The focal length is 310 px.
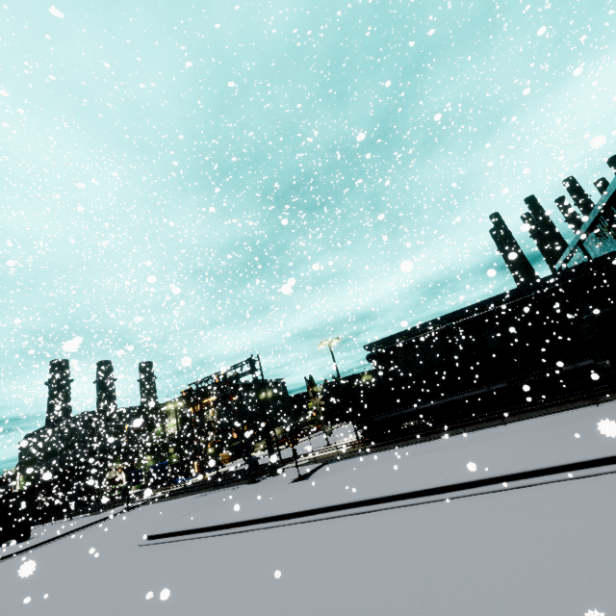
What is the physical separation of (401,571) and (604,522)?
3.87 m

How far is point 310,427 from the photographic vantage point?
2913 inches

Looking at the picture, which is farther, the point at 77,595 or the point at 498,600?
the point at 77,595

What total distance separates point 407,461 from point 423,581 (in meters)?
9.25

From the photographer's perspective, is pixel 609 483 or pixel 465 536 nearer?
pixel 465 536

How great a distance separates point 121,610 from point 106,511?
3235 cm

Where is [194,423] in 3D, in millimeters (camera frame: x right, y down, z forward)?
(-14665, 14914, 39938)

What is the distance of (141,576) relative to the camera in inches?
401

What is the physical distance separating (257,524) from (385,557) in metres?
6.90

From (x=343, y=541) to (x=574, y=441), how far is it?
8.17 metres

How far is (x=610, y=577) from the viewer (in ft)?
14.4

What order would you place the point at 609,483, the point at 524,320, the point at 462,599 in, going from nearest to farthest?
the point at 462,599 < the point at 609,483 < the point at 524,320

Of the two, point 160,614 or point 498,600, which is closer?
point 498,600

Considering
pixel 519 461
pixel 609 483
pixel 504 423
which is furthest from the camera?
pixel 504 423

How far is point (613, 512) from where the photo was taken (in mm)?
5938

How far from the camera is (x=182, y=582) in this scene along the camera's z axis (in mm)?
8609

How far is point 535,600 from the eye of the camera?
14.3 feet

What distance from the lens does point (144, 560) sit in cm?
1177

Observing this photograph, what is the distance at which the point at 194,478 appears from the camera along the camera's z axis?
132 feet

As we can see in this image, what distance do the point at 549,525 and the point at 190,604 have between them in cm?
809

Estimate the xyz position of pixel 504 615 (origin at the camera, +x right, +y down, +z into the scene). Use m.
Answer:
(2.72, 4.24, 4.25)

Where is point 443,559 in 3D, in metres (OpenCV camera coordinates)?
(2.65, 4.93, 6.03)

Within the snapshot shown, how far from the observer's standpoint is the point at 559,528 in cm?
593
